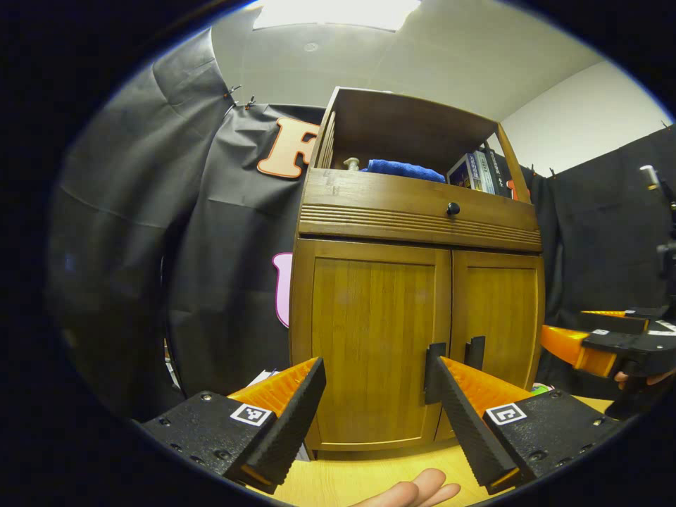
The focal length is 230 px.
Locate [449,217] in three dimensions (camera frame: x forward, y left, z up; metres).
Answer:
(0.384, -0.209, 0.080)

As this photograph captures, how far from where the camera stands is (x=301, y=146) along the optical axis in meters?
0.796

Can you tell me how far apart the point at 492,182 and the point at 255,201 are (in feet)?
2.453

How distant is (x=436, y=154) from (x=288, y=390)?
920 mm

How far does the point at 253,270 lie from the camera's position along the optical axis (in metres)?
0.673

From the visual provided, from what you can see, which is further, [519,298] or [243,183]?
[243,183]

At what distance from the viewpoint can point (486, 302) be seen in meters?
0.347

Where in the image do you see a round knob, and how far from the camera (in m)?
(452, 208), 0.363 m

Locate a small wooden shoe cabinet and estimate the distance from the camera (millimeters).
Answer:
(416, 212), 384 millimeters

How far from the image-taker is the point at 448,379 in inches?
4.01

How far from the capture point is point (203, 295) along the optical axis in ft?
1.831

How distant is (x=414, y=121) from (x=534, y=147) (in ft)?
4.109

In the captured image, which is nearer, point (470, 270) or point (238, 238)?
point (470, 270)

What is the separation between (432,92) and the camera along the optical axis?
50.07 inches

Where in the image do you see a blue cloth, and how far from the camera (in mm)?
(403,170), 425 mm

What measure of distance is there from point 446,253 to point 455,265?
3.0cm

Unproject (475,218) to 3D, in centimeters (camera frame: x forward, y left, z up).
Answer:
(38.6, -27.3, 8.2)

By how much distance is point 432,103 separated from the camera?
511 mm

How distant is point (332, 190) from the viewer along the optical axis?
39.0 cm

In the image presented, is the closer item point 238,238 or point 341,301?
point 341,301
